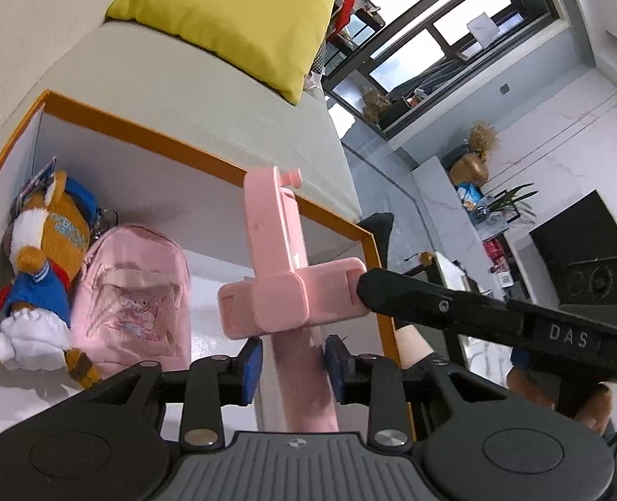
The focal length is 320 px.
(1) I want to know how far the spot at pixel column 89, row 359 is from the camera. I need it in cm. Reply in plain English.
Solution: The distance from the camera to the spot at pixel column 89, row 359 is 14.6 centimetres.
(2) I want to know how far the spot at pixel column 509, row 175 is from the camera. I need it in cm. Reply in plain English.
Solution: The distance from the camera to the spot at pixel column 509, row 175 is 239.8 centimetres.
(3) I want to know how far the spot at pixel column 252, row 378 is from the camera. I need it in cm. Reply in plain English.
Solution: The distance from the camera to the spot at pixel column 252, row 378 is 10.3 centimetres.
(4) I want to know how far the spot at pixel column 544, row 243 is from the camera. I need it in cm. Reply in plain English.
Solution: The distance from the camera to the spot at pixel column 544, row 243 is 194.2 centimetres.
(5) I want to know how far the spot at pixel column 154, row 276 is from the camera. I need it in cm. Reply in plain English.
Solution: The distance from the camera to the spot at pixel column 154, row 276 is 20.9 centimetres.
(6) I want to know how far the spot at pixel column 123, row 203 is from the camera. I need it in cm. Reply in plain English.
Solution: The distance from the camera to the spot at pixel column 123, row 203 is 21.6 centimetres.
